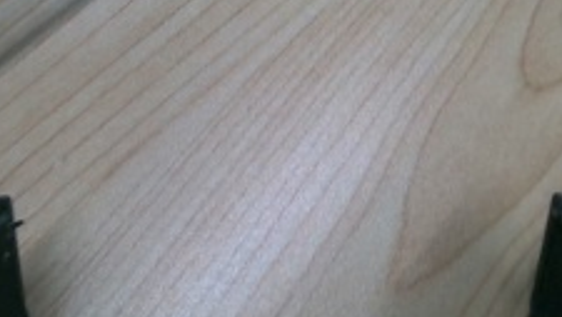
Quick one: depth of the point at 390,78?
123 mm.
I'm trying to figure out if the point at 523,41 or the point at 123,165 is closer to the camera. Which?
The point at 123,165.
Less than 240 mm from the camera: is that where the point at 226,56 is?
Yep.
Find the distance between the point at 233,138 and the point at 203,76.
17 mm.
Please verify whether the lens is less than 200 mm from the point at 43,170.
Yep.
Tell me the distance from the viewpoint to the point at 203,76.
119 mm.
